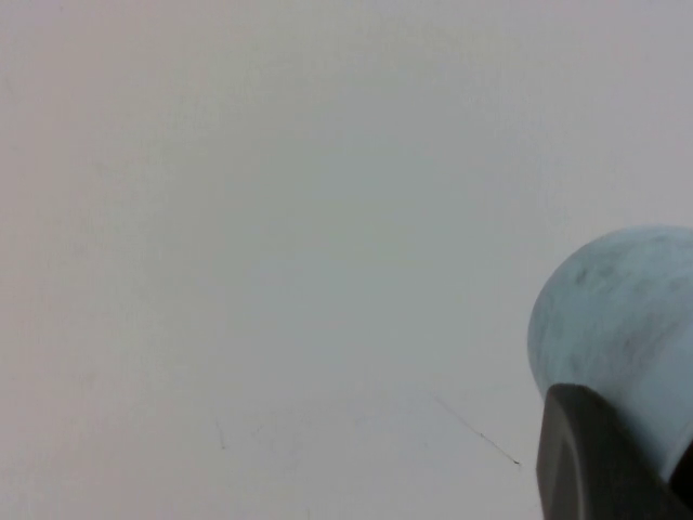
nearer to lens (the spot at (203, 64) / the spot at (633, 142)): spot at (203, 64)
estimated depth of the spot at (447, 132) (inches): 16.7
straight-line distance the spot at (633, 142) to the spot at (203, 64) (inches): 11.2
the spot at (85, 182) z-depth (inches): 15.5
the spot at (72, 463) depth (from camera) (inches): 16.5
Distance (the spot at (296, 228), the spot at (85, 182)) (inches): 5.1
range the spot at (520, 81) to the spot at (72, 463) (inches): 14.7
